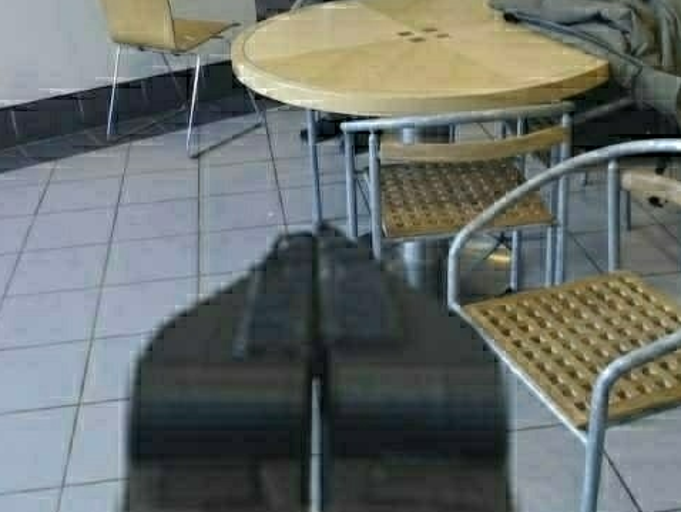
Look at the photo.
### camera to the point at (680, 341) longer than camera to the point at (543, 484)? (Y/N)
N.

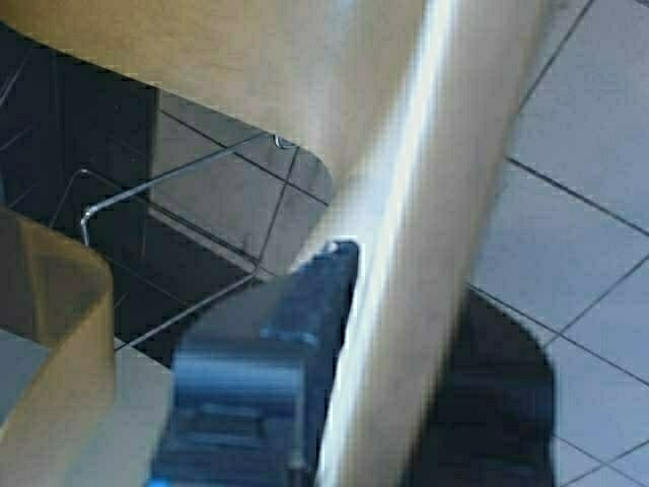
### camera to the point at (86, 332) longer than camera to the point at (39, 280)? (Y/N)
N.

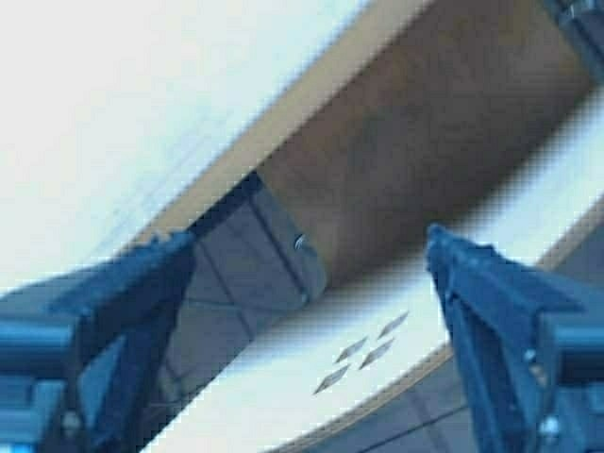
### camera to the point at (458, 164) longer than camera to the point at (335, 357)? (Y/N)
Y.

